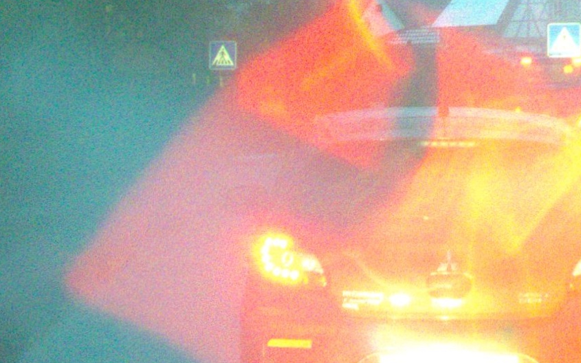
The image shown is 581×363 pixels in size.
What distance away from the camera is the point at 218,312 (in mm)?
8612

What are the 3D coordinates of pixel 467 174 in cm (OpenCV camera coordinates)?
(65, -2, 868)

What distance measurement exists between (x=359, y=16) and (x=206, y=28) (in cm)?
1055

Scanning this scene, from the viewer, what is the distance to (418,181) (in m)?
8.66

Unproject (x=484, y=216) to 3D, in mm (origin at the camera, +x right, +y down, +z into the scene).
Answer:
(710, 127, 8609)

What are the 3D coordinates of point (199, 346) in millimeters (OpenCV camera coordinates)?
(-330, 598, 8662)

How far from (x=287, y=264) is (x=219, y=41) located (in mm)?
53941

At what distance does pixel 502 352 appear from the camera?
28.1 feet

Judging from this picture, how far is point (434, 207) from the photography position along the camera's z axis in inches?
340

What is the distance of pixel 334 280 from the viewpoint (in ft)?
28.6

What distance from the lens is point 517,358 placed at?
28.0ft

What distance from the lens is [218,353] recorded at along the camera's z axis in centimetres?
861

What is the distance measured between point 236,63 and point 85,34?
19.2 feet

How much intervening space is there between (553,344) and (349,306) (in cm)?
76

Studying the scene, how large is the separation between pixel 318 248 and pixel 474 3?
146 feet

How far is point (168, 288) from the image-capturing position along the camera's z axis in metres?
8.70

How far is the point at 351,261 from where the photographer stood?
866 cm
